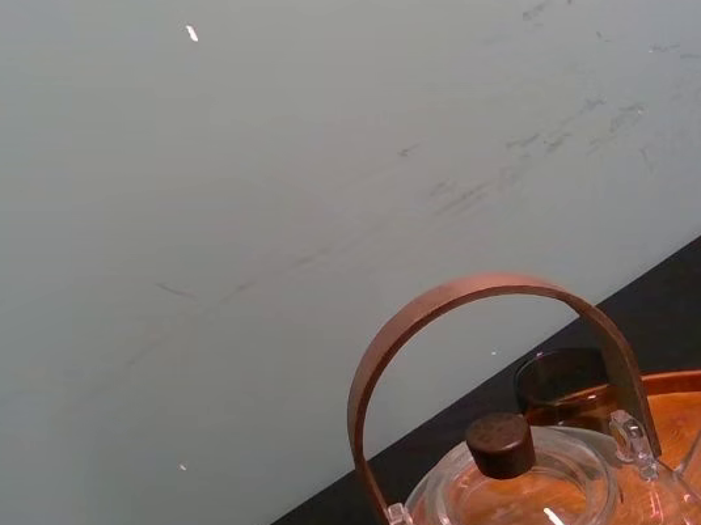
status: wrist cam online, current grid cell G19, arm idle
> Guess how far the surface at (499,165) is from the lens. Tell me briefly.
In this image, the depth of the surface at (499,165) is roughly 0.454 m.
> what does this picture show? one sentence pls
A clear teapot with a brown arched handle and a dark cup sit at the lower right, beside a large scuffed pale grey surface.
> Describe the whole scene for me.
A clear teapot with a brown arched handle and a dark brown lid knob sits at the lower right, with a dark see-through cup behind it and an orange-brown tray-like surface around them. A black strip runs diagonally behind them, and the rest of the view is a plain pale grey surface with dark scuff marks.
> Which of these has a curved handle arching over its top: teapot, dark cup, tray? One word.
Teapot
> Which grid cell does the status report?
The status reports grid cell G19.
